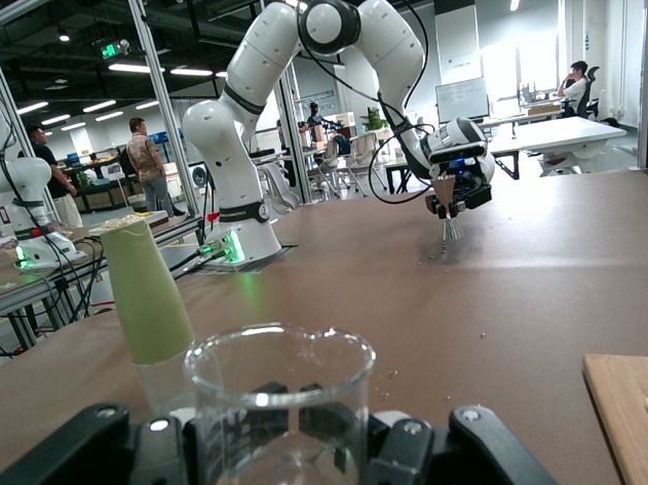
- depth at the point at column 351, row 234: 1099 millimeters
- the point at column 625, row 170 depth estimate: 1218 millimeters
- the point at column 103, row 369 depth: 614 millimeters
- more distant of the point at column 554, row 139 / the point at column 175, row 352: the point at column 554, row 139
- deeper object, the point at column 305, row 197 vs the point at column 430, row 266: the point at column 305, row 197
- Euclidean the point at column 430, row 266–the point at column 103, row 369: 597 millimeters
